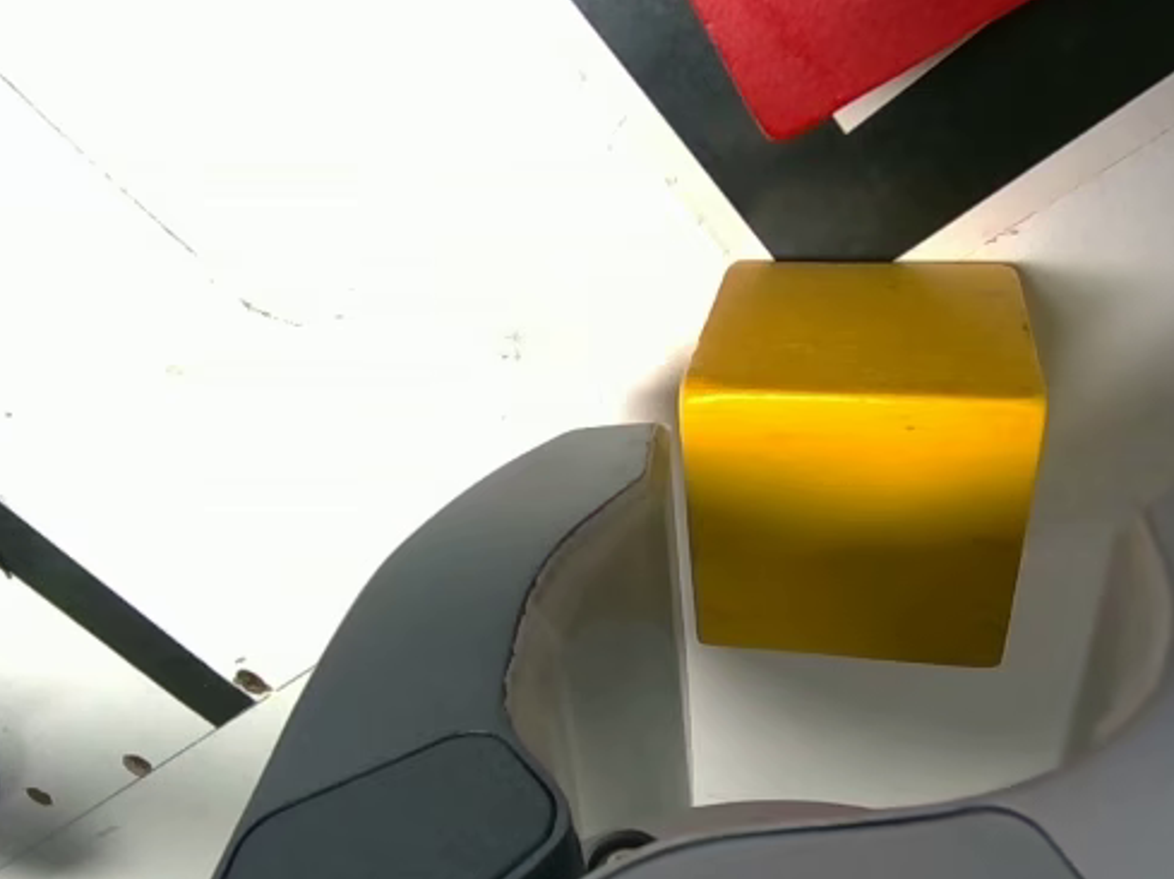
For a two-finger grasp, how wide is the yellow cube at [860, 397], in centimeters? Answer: ~3.9 cm
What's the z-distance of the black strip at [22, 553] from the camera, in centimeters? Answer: ~21.5 cm
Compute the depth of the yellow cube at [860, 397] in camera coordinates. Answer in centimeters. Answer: ~10.1 cm
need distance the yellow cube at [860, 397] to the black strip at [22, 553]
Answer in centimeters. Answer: ~20.5 cm
